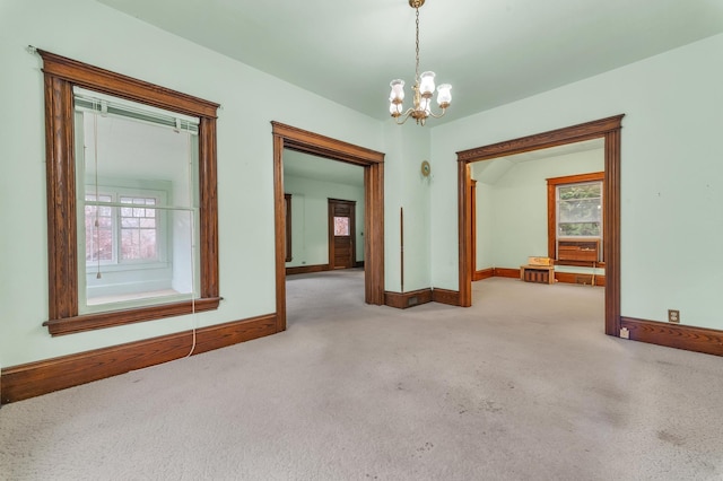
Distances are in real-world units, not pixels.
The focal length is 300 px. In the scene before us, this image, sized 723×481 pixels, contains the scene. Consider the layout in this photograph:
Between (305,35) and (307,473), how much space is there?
3.03 meters

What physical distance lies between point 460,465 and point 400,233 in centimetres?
322

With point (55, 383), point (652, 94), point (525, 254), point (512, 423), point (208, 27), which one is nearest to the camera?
point (512, 423)

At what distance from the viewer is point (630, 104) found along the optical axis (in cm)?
303

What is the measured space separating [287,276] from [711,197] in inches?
306

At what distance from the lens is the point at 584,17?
235 centimetres

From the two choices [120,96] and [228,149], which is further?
[228,149]

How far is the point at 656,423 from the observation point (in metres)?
1.63

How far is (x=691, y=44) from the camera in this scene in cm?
271

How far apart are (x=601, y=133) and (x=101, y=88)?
180 inches

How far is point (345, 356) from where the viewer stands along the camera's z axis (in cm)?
261

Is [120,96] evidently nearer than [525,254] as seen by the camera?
Yes

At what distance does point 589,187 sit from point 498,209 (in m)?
1.87

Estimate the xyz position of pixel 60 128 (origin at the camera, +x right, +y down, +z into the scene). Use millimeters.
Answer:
(-2058, -768, 2064)

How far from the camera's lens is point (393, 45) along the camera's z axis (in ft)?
8.75

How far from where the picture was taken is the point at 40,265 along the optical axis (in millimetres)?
2000

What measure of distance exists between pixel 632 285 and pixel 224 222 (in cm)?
407

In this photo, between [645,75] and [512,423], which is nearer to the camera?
[512,423]

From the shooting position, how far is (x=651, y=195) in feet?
9.64

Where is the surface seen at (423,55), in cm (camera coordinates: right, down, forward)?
(58, -174, 284)

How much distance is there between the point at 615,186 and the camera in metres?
3.12

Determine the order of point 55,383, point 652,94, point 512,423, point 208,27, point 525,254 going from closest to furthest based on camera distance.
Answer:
point 512,423 < point 55,383 < point 208,27 < point 652,94 < point 525,254

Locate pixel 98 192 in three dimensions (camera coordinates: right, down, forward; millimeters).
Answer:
(-2022, -370, 2324)
